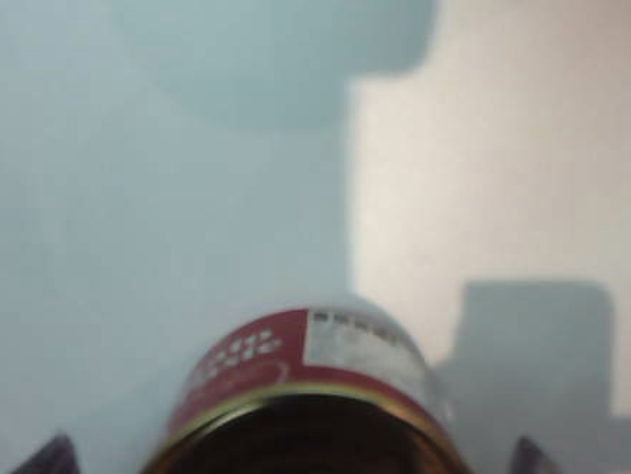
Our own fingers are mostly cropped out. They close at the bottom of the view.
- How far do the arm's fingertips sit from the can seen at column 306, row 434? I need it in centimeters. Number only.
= 0.9
